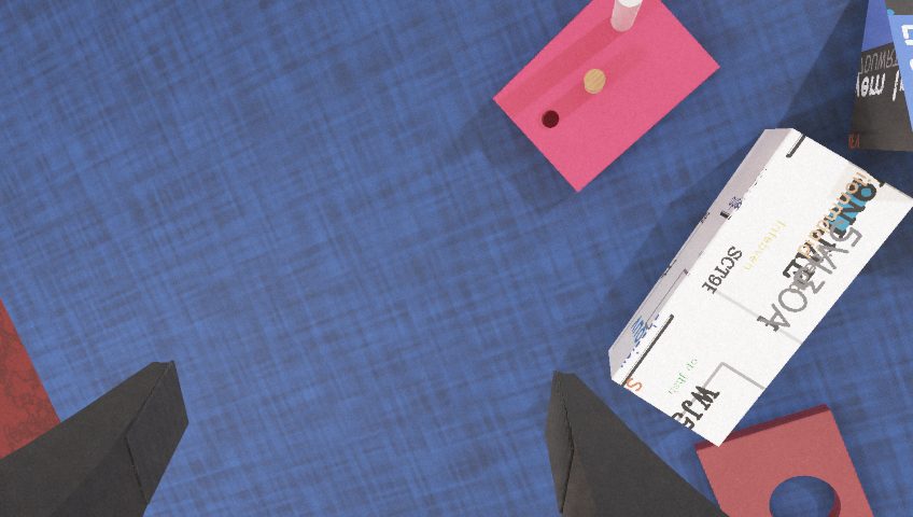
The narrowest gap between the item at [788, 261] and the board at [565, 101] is 3.8 cm.
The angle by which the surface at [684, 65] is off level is 0°.
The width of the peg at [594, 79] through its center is 0.9 cm.
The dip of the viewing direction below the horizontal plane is 74°.
